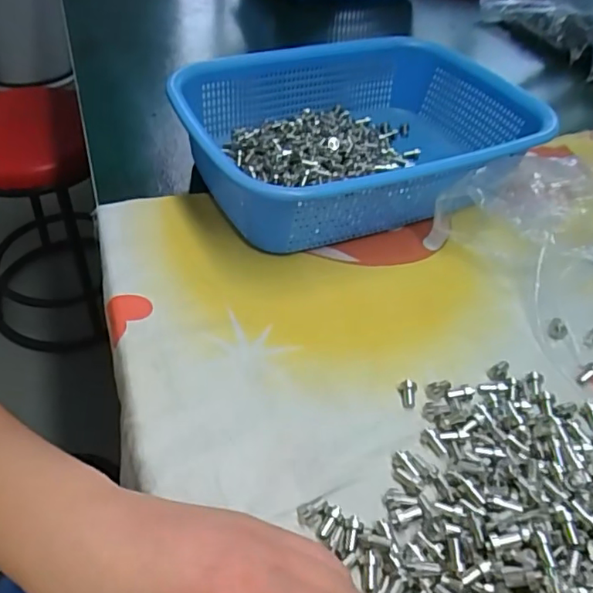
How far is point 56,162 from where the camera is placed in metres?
0.96

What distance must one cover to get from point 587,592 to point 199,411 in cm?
19.7

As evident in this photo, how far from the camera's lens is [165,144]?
0.51 metres

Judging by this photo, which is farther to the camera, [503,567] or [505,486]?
[505,486]

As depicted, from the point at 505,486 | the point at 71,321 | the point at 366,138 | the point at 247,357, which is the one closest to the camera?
the point at 505,486

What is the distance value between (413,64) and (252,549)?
468 mm

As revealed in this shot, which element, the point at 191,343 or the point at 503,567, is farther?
the point at 191,343

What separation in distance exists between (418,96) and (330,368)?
335 millimetres

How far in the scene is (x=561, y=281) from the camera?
39.6cm

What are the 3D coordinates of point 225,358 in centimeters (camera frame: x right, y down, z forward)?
(-4.4, 3.8, 33.3)

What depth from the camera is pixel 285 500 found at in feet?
0.90

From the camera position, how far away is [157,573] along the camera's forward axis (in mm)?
195

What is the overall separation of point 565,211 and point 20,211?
130.7 centimetres

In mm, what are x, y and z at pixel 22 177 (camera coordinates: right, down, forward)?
(-504, -218, 957)

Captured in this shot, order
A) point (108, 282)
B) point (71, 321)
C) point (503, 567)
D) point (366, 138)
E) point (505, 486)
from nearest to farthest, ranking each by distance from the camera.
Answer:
point (503, 567), point (505, 486), point (108, 282), point (366, 138), point (71, 321)

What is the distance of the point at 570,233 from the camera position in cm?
38.3

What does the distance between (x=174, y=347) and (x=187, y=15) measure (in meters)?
0.59

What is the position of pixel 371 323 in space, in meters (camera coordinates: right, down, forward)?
(0.048, 0.017, 0.364)

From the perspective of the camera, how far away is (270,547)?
205 mm

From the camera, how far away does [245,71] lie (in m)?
0.48

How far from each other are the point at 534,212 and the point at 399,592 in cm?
26.2

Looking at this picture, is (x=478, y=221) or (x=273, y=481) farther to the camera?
(x=478, y=221)

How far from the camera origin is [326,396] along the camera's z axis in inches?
12.70
